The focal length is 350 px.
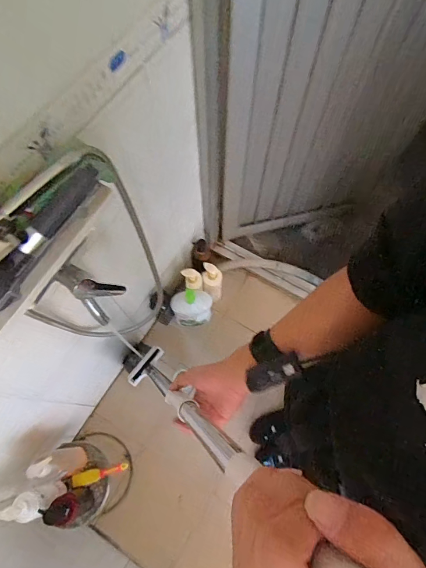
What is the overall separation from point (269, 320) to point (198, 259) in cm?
44.9

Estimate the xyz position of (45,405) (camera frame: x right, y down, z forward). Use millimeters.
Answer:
(-492, 359, 1036)

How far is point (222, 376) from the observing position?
0.528 meters

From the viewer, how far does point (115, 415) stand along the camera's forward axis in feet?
4.676

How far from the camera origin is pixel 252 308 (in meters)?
1.660

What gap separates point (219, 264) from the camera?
5.605 ft

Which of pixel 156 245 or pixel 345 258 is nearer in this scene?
pixel 156 245

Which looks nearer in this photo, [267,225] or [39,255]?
[39,255]

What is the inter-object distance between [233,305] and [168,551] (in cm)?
98.5

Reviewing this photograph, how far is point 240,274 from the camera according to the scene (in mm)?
1682

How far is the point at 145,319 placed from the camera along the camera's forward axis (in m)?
1.357

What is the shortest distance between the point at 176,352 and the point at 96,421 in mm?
421

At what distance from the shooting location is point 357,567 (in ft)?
0.485

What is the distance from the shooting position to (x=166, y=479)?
1.416 metres

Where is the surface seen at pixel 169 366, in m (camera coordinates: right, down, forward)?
(-0.192, 0.360, 1.539)

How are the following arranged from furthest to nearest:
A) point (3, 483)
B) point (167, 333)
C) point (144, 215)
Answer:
point (167, 333)
point (144, 215)
point (3, 483)

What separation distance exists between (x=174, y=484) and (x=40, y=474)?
686 millimetres

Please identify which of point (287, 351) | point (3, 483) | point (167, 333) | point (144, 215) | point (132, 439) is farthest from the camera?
point (167, 333)

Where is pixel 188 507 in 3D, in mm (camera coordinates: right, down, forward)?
(-97, 884, 1394)

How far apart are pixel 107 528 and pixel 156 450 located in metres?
0.306

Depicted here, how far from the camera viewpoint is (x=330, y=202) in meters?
1.685

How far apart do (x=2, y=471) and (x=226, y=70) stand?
1.218 meters

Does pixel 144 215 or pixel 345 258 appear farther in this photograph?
pixel 345 258
